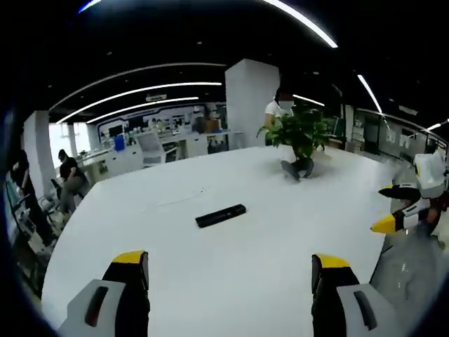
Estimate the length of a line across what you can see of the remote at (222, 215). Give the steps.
Actual size ~ 15.0 cm
Opposite edges: (197, 224), (246, 207)
Size in the image = sqrt((246 - 197)**2 + (224 - 207)**2) = 52 px
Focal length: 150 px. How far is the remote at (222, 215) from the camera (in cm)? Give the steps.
Depth = focal length * actual size / size in the image = 150 * 15.0 / 52 = 43.3 cm
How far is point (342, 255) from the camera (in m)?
0.236
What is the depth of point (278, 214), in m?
0.412
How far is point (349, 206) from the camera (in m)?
0.397
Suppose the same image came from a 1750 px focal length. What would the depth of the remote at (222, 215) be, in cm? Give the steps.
Depth = focal length * actual size / size in the image = 1750 * 15.0 / 52 = 504.8 cm
